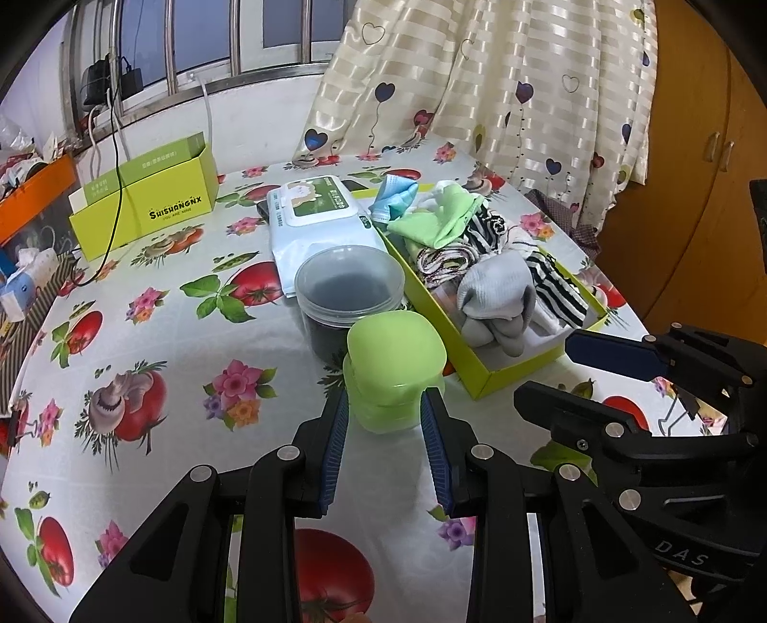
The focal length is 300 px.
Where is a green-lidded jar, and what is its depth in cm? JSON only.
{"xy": [393, 369], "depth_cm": 13.7}
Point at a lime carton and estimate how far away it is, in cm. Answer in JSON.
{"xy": [143, 201], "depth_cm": 31.7}
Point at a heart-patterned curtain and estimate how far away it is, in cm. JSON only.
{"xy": [504, 86], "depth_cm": 43.7}
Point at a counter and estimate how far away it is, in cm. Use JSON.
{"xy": [158, 345], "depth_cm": 21.0}
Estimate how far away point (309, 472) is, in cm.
7.5
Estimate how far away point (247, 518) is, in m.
0.052
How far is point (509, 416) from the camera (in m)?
0.183
